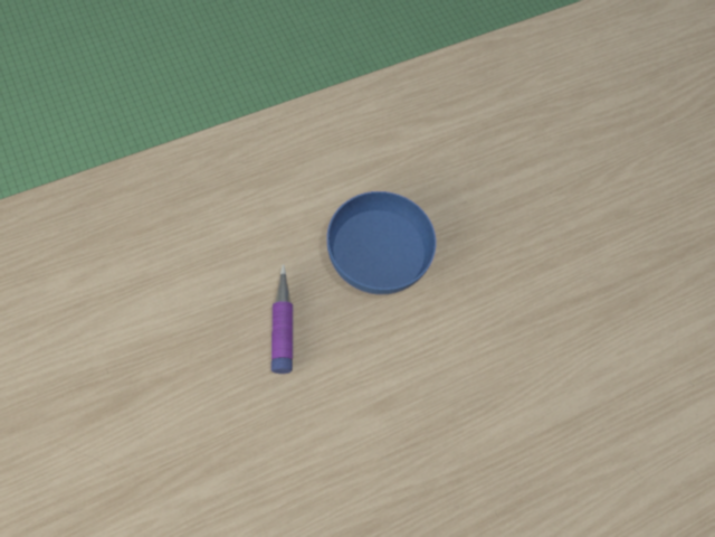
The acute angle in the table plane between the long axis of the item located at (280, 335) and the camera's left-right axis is 88 deg.
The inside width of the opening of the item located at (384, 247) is 9 cm.
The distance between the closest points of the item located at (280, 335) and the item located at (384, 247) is 4 cm.
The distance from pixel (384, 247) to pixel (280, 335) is 12 cm.
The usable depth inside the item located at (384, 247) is 2 cm.
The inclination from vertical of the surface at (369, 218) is 90 deg.
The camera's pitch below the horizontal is 65 deg.
